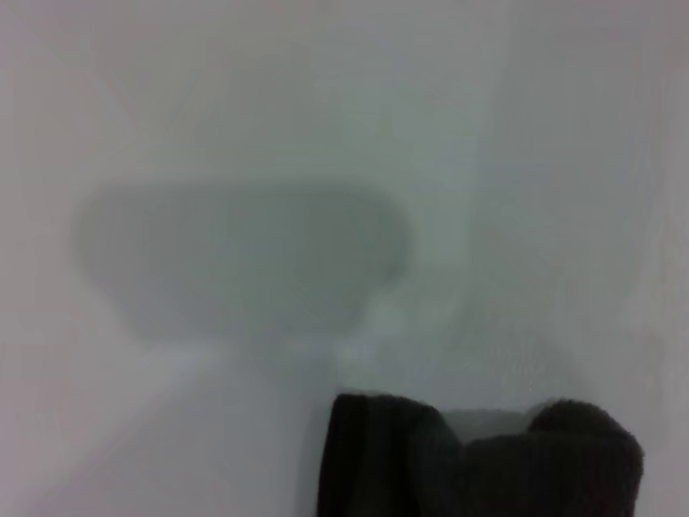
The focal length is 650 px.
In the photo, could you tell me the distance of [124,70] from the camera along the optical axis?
220 mm

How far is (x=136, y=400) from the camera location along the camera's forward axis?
8.07 inches

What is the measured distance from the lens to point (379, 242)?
21.5 centimetres

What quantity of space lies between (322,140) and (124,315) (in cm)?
8.6

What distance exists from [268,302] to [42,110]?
9.8 cm

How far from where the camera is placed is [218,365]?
20.7 cm

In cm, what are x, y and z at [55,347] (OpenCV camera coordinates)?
(-8.8, 2.7, 20.6)

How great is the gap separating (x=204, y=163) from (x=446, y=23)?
96 millimetres

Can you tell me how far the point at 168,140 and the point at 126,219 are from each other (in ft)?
0.096

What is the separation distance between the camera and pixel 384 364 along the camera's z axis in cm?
20.9

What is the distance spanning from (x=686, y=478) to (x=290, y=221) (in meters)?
0.149

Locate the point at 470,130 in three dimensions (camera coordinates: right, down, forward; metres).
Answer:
(0.045, -0.044, 0.222)

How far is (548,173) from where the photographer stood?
221 mm

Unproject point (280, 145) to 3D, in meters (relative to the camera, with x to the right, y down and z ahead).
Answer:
(-0.019, -0.039, 0.219)

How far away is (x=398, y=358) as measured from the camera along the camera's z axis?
0.210 m

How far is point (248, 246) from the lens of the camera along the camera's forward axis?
0.213 metres

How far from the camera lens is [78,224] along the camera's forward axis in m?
0.212

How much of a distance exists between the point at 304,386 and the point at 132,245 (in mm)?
71
